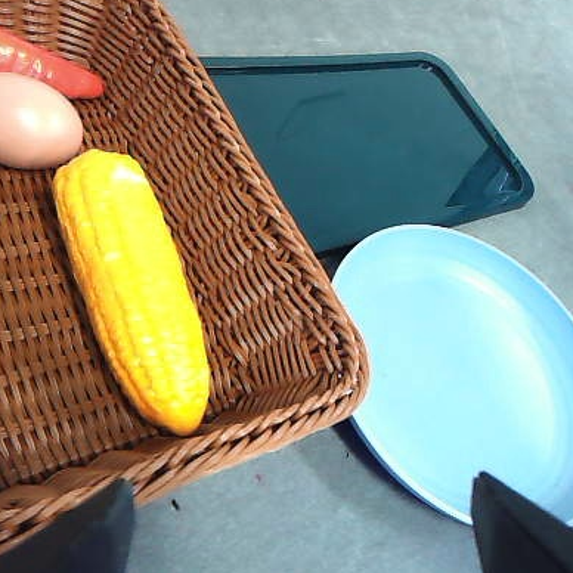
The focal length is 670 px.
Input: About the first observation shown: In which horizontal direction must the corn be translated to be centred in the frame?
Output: Right
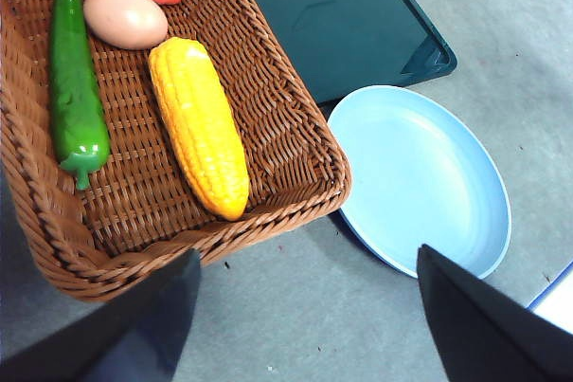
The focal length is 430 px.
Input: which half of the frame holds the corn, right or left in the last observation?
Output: Left
